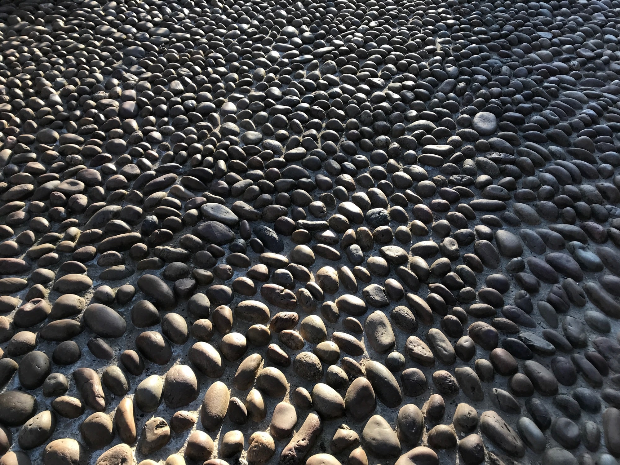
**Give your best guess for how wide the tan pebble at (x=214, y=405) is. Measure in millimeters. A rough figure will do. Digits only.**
32

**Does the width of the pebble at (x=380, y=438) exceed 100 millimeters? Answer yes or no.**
No

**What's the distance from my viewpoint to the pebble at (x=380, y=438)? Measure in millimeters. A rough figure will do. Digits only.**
703

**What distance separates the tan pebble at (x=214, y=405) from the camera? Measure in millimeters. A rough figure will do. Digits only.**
724

